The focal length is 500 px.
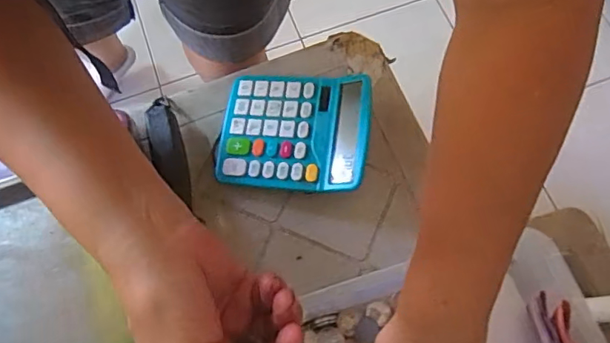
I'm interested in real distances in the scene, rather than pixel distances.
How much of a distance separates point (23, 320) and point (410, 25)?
49.24 inches

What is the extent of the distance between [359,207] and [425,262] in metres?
0.161

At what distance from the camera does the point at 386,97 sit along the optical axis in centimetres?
52.1

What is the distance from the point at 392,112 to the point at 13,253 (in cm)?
35.8

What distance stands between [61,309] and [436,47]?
122.3 cm

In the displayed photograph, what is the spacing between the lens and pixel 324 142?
1.573 feet

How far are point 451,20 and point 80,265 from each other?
47.95 inches

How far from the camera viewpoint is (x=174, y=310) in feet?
0.867

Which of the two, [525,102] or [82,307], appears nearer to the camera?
[525,102]

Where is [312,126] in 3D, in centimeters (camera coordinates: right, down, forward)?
(0.7, -4.6, 48.7)

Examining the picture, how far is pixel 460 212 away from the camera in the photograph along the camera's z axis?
12.62 inches

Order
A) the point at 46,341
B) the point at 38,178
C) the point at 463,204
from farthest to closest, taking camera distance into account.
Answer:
the point at 46,341 > the point at 463,204 > the point at 38,178

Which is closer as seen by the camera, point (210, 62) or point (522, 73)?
point (522, 73)

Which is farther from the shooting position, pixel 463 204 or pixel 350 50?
pixel 350 50

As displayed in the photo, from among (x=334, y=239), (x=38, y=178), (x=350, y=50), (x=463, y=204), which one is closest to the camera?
(x=38, y=178)

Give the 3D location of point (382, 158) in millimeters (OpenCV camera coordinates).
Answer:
(78, -14, 503)

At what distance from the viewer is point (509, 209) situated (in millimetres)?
310

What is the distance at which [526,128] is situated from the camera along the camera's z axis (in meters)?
0.294

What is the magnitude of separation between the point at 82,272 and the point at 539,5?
0.351m

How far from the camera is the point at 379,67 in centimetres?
53.0

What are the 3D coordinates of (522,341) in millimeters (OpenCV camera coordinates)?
(175, 134, 421)

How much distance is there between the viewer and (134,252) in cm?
27.0

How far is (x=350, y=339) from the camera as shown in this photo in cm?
44.9
